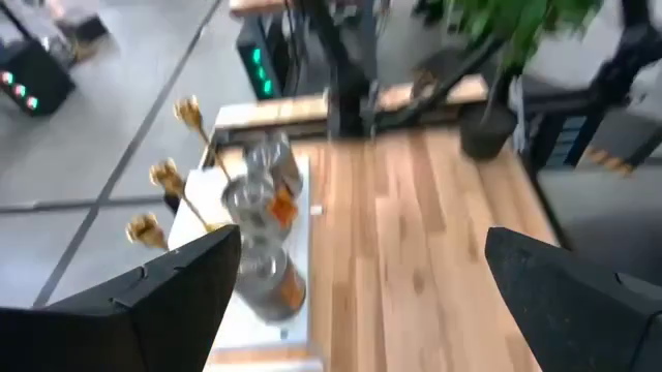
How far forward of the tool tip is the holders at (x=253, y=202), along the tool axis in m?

approximately 0.318m

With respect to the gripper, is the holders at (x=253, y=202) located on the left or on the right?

left

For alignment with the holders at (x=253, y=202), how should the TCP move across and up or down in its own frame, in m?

0.117m left; 0.114m down

